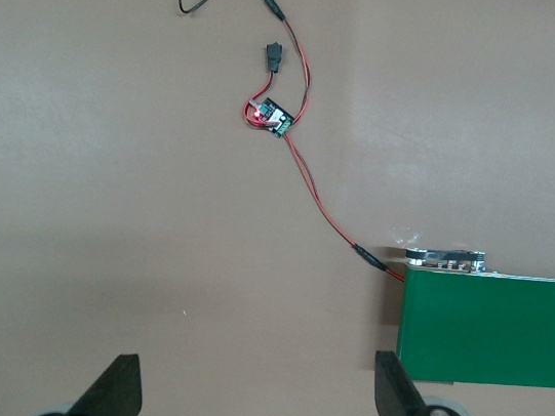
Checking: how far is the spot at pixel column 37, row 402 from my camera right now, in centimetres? 58.1 cm
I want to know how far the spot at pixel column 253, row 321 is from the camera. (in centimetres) 58.5 cm
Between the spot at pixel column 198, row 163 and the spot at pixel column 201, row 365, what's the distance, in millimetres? 297 mm
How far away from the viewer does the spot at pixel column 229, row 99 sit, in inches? 22.2 in
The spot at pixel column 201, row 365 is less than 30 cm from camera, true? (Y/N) N
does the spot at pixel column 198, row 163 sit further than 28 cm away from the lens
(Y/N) Y
